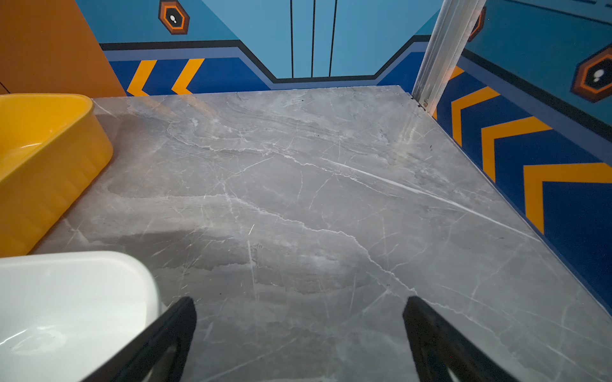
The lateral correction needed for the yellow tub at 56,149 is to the left.
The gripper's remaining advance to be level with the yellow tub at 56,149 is 13.9 centimetres.
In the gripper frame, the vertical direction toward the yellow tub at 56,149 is up.
